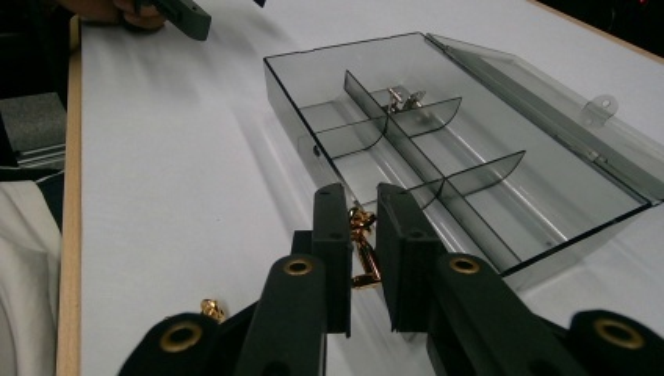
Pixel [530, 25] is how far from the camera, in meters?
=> 0.386 m
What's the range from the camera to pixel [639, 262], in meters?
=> 0.182 m
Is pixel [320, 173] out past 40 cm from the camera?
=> no
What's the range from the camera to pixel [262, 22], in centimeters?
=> 35.8 cm
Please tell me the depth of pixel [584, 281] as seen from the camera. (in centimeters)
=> 17.3 cm
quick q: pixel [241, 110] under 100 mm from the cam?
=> no
